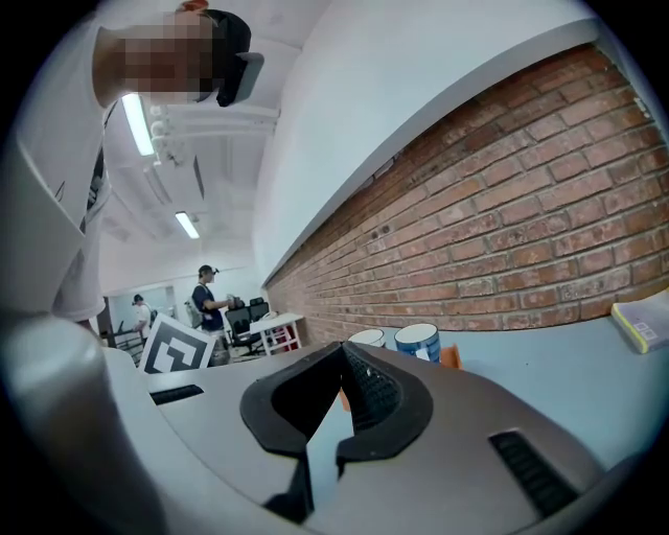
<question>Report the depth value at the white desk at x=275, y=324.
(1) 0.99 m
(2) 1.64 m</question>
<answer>2</answer>
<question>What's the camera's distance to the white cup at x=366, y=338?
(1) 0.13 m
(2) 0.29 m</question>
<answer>2</answer>
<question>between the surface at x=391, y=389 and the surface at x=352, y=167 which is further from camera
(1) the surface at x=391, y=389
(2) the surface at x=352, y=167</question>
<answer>2</answer>
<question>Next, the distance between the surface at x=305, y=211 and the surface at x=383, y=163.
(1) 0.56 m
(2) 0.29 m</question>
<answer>1</answer>
